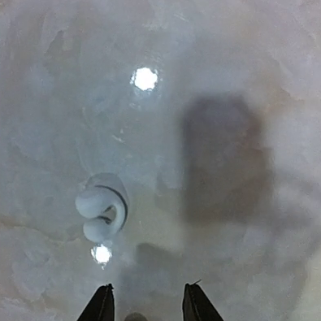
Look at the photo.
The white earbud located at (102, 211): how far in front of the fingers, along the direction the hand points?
About 48mm

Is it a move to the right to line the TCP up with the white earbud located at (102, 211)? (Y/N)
N

